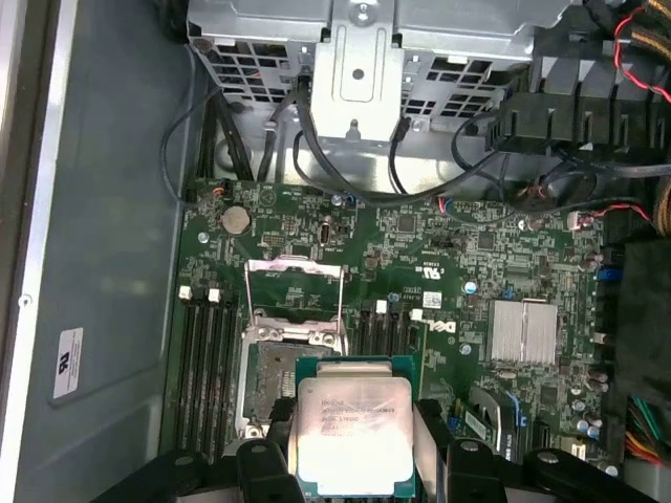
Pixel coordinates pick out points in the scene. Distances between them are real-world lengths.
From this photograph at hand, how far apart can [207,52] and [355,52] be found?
0.092 metres

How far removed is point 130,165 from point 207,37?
3.29 inches

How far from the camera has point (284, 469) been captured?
9.8 centimetres

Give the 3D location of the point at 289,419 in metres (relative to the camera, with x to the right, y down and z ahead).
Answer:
(-0.014, 0.053, 0.134)

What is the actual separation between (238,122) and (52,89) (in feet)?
0.582

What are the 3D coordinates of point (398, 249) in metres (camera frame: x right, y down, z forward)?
(0.047, -0.005, 0.300)

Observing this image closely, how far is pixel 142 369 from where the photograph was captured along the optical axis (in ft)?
0.864

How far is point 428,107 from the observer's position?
11.75 inches

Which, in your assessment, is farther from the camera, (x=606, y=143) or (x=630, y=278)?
(x=630, y=278)

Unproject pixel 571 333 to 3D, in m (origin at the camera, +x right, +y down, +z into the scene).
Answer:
(0.170, 0.055, 0.294)

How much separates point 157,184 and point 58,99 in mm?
109

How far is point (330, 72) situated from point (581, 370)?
262 millimetres

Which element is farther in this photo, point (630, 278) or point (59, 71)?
point (630, 278)

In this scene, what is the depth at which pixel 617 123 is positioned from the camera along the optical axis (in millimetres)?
228

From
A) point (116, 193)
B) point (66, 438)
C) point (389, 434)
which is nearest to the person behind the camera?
point (389, 434)

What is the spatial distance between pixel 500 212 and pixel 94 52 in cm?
26.3

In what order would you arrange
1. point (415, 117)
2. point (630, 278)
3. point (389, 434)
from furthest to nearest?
1. point (415, 117)
2. point (630, 278)
3. point (389, 434)

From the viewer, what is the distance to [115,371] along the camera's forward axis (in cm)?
23.2

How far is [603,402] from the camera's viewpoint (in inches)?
11.30

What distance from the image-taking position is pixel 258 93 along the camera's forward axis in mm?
301

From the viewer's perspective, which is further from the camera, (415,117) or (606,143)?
(415,117)

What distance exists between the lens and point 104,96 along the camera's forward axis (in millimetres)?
197

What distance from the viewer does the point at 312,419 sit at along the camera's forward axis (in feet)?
0.494
